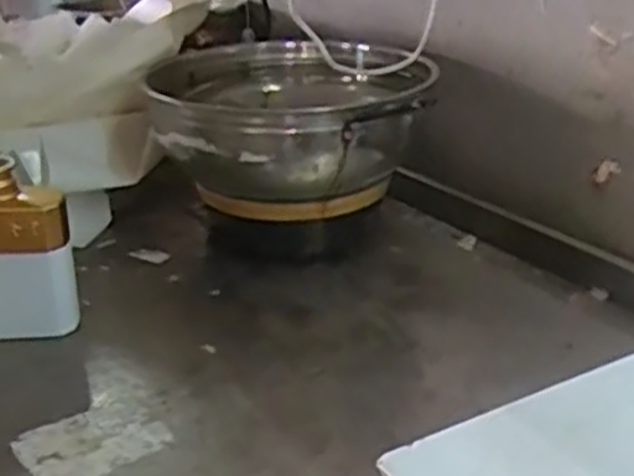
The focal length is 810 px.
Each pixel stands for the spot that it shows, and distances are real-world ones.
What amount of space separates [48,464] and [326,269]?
1.142ft

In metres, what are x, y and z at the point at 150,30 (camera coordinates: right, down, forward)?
(-0.185, -0.231, 0.900)

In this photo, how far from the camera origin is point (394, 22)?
1.090 meters

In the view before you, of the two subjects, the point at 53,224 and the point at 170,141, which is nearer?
the point at 53,224

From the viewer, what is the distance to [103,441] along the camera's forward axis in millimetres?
620

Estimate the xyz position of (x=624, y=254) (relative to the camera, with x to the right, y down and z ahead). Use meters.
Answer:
(0.313, 0.017, 0.819)

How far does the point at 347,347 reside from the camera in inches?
29.14

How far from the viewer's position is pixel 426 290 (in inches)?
31.97

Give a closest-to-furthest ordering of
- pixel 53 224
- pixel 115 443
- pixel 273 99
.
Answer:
pixel 115 443, pixel 53 224, pixel 273 99

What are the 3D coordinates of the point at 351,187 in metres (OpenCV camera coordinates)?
(0.035, -0.051, 0.822)

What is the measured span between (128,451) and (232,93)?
48.3 cm

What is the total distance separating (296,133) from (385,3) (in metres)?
0.382

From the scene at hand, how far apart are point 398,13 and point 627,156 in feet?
1.401

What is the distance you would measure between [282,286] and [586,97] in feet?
1.165

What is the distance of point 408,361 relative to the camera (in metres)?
0.714

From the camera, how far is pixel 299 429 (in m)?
0.636

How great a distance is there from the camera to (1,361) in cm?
73.0

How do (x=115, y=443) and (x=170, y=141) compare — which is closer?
(x=115, y=443)

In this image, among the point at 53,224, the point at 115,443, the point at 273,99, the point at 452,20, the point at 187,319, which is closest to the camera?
the point at 115,443

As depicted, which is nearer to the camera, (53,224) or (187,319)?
(53,224)

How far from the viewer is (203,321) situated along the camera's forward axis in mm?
779

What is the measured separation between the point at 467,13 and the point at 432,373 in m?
0.418

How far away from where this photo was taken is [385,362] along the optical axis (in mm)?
717
